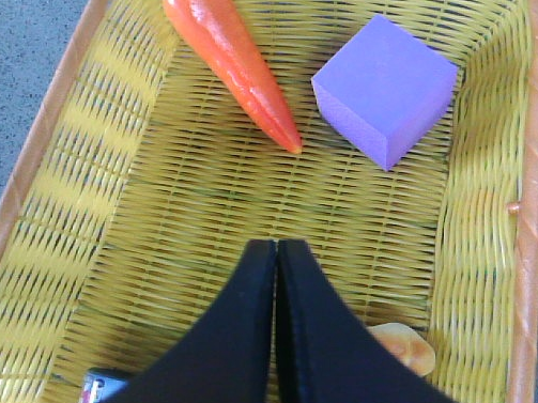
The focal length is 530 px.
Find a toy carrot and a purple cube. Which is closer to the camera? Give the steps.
Toy carrot: at (199, 8), depth ~ 34.0 cm
Purple cube: at (384, 88), depth ~ 30.3 cm
Comparison: 30.3 < 34.0
Answer: purple cube
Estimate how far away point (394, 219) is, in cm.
33.7
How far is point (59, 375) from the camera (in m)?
0.33
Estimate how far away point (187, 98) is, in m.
0.39
